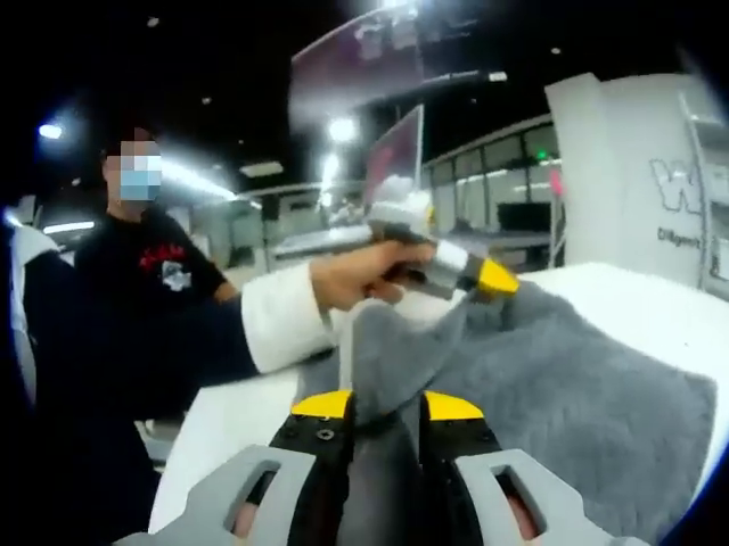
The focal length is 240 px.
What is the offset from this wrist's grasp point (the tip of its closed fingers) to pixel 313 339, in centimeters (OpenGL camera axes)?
(-7.8, -0.2, -11.0)

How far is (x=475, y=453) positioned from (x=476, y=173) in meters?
4.557

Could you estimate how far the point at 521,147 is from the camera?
9.012 feet

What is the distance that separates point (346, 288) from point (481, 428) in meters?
0.200

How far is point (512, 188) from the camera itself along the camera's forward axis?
316.1cm

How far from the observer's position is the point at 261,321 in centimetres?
22.1

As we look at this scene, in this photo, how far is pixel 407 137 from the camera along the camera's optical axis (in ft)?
1.355

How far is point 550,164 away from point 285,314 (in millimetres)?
3663

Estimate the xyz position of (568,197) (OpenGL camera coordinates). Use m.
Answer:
(1.924, 0.881, -1.778)

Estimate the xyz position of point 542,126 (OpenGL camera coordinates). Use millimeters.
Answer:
(2278, 2195, -2250)

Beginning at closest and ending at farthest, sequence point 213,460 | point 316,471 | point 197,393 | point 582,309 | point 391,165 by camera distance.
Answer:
point 316,471 → point 213,460 → point 197,393 → point 582,309 → point 391,165

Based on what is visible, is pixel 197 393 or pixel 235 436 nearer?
pixel 235 436

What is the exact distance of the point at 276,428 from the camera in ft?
0.519

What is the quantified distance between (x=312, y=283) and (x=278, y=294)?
0.038 m

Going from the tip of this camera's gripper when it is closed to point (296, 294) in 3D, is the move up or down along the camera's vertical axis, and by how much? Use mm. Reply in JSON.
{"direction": "up", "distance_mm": 45}

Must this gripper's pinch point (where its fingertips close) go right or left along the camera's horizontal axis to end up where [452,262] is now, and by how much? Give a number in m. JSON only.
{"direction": "right", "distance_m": 0.058}

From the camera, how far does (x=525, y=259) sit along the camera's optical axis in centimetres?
210.5

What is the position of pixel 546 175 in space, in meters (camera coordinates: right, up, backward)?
(2.324, 1.511, -2.532)

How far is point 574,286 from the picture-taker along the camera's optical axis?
17.59 inches

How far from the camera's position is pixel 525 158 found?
108.41 inches

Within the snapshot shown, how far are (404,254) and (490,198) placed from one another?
13.472 ft

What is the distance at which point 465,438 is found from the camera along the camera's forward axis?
2.88 inches

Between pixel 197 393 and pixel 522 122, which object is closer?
pixel 197 393

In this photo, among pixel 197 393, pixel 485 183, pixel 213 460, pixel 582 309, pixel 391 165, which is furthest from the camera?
pixel 485 183

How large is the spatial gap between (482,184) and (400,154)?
3982 millimetres

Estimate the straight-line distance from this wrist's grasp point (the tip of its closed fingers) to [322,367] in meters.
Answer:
0.134
